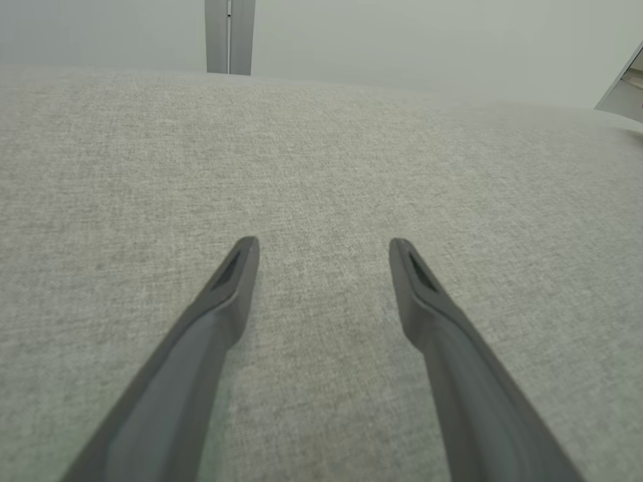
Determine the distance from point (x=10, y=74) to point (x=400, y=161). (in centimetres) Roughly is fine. roughly 24 centimetres
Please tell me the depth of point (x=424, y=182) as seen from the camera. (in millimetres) Somewhere near 174 millimetres.
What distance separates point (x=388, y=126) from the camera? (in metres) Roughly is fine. Its depth is about 0.22 metres.
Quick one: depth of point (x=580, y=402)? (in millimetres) 104 millimetres.
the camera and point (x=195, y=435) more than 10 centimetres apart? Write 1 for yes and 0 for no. 0
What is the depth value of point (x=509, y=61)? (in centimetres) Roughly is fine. It's about 69 centimetres away.
